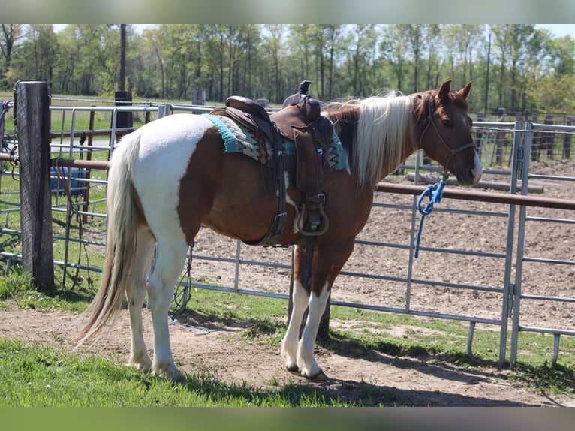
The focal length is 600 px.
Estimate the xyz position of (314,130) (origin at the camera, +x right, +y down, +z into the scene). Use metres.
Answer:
(0.20, -0.64, 4.47)

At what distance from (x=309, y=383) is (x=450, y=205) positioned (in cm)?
845

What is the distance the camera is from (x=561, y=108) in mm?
38125

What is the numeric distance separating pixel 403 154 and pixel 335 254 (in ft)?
3.26

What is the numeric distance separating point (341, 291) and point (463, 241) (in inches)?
129

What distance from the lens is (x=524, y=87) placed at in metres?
45.4

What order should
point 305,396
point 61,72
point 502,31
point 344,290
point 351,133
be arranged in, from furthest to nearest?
point 502,31
point 61,72
point 344,290
point 351,133
point 305,396

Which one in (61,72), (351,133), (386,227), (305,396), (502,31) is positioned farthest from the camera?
(502,31)

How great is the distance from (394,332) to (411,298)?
139cm

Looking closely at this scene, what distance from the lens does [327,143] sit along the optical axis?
14.7 feet

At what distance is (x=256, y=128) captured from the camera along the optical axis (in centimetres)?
420

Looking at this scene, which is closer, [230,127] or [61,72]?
[230,127]

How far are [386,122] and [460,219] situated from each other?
22.5ft

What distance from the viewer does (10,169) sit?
10.9 m

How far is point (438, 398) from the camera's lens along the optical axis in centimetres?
425

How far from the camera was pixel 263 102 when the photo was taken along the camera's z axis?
40.0 feet

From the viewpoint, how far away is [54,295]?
6.18 m

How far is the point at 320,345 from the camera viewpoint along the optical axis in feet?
17.5

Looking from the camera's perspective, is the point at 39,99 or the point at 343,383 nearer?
the point at 343,383

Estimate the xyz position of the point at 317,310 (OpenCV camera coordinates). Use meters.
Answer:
(0.23, 0.73, 4.56)

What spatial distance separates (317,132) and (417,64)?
1721 inches

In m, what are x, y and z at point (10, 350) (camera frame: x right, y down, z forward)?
(-2.03, 0.99, 4.36)

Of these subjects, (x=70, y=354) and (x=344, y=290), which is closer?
(x=70, y=354)
